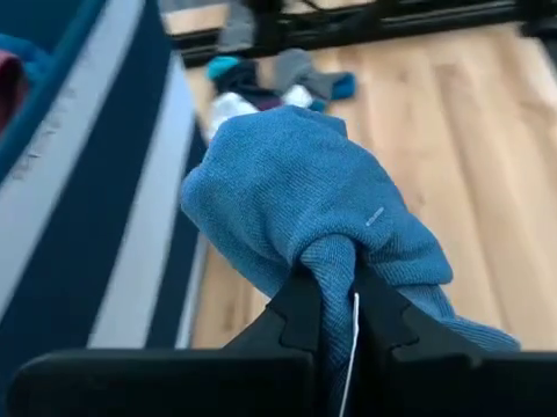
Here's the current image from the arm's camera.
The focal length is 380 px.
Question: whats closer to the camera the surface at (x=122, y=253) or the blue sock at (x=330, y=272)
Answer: blue sock at (x=330, y=272)

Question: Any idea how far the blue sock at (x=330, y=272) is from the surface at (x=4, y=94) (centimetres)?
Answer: 29.5

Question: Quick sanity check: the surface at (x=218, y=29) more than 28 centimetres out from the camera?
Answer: Yes.

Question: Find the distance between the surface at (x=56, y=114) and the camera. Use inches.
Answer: 7.1

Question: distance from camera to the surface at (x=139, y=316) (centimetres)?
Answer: 26.2

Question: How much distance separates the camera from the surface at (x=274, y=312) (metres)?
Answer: 0.071

